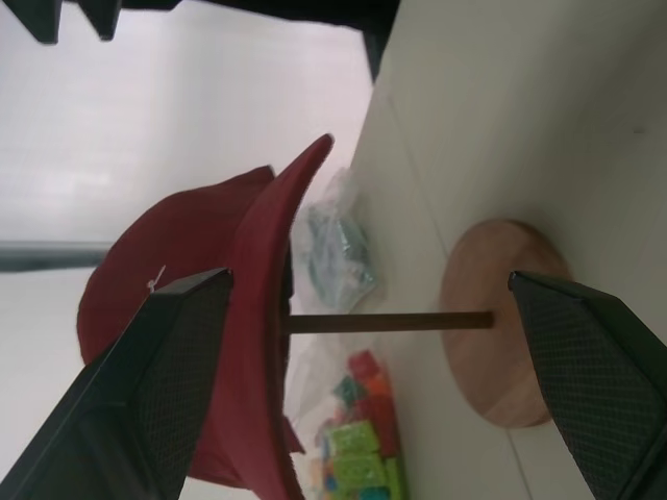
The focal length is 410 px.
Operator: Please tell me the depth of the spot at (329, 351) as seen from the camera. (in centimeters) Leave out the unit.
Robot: 56.4
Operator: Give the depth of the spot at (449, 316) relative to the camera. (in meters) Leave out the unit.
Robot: 0.277
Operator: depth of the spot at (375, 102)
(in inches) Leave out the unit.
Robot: 22.8
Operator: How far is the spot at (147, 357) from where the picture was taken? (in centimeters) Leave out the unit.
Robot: 6.1
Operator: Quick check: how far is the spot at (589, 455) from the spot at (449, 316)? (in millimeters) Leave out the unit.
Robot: 207
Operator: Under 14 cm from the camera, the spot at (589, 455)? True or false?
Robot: True
